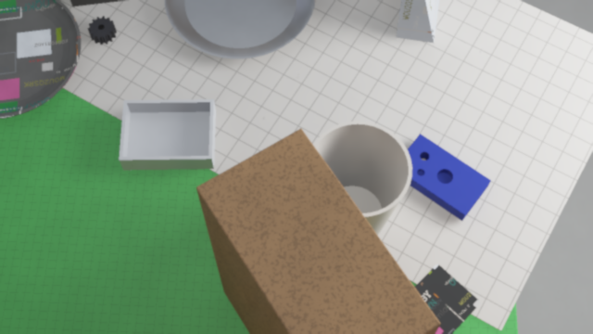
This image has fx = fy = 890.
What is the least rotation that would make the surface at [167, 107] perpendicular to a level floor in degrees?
2°
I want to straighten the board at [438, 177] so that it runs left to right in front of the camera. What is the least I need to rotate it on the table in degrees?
38°
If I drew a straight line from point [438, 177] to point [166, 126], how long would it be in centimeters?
27.7 centimetres
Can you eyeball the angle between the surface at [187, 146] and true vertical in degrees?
90°
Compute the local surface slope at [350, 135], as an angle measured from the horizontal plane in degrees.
83°
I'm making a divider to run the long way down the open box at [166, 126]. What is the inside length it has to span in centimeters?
8.3 centimetres
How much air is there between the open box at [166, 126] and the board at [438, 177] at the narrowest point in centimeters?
17.6 centimetres
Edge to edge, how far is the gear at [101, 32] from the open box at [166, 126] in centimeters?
8.6 centimetres
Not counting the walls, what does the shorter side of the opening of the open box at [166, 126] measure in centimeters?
5.9 centimetres
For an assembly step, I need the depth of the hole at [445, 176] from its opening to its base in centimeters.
0.9 centimetres
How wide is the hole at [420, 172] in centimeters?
0.8 centimetres
